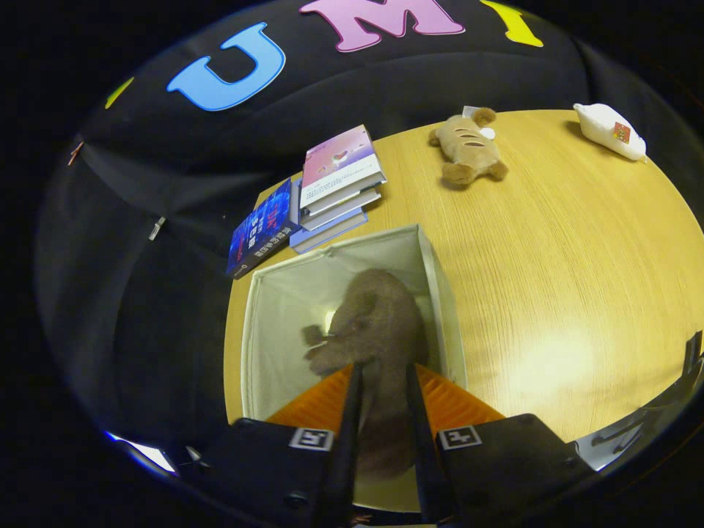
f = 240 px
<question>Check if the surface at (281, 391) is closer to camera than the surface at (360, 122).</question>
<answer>Yes.</answer>
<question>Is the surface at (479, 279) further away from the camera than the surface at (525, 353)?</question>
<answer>Yes.</answer>
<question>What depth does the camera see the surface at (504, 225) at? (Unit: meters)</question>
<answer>Approximately 0.311 m.</answer>
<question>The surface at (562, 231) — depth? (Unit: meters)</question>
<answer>Approximately 0.255 m.</answer>
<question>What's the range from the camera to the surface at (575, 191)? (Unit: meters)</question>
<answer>Approximately 0.262 m.</answer>
